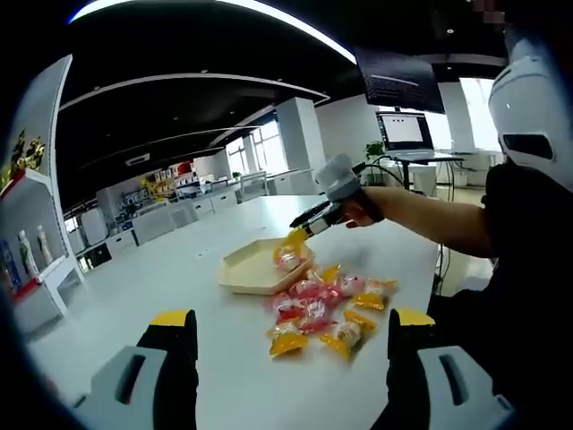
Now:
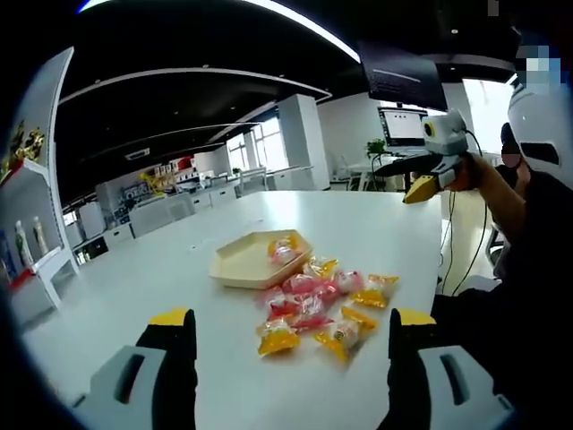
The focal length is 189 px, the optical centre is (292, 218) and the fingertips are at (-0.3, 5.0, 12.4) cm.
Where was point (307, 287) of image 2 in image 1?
[312, 292]
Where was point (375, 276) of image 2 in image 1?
[374, 280]
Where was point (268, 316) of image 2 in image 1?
[277, 320]
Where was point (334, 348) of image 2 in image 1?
[338, 347]
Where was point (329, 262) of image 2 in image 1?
[331, 268]
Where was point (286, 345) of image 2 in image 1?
[295, 345]
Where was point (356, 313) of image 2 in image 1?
[357, 315]
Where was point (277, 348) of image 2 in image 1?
[287, 349]
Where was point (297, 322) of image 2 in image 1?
[303, 325]
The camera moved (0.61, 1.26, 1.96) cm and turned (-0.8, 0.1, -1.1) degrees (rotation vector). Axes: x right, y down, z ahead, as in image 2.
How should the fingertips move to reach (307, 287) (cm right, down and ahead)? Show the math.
Match in image 1: (312, 292)
Lens distortion: small
Corrected for the turn = (312, 292) rotated by (0.8, -0.1, 1.1) degrees = (310, 289)
Parallax in x = 310 - 307 = 3 px, too small to triangulate
Estimated depth ~ 24.9 cm
Right of the camera ~ 2.1 cm
Down from the camera ~ 9.5 cm
Offset = (right, down, depth) - fingertips = (2.1, 9.5, 24.9) - (-0.3, 5.0, 12.4) = (2.4, 4.5, 12.5) cm
Between the fingers? no
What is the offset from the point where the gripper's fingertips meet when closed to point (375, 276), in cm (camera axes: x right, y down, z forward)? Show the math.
Match in image 1: (374, 280)
Lens distortion: too large to triangulate
Estimated depth ~ 24.6 cm
Right of the camera ~ 12.0 cm
Down from the camera ~ 8.4 cm
Offset = (right, down, depth) - fingertips = (12.0, 8.4, 24.6) - (-0.3, 5.0, 12.4) = (12.3, 3.4, 12.2) cm
Between the fingers? no
